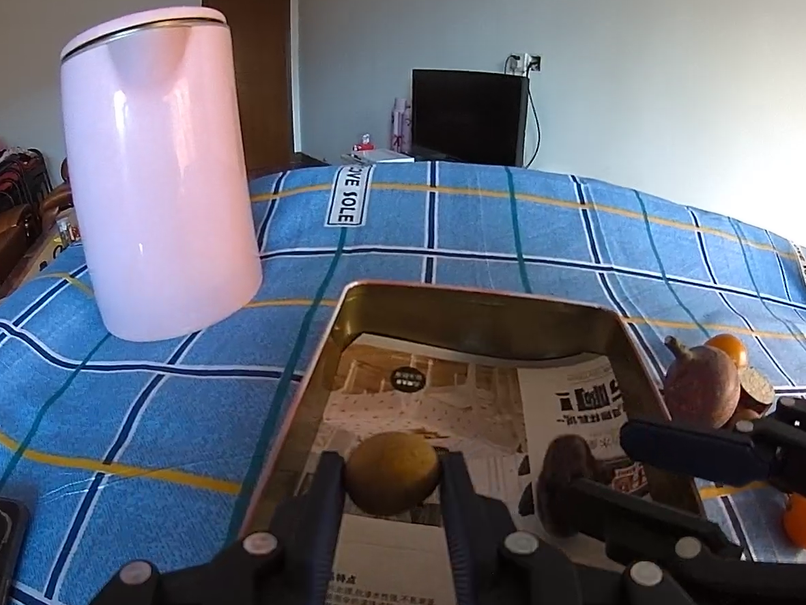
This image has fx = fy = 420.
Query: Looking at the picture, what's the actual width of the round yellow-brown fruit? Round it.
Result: 1 inch
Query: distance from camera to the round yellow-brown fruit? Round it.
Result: 4 inches
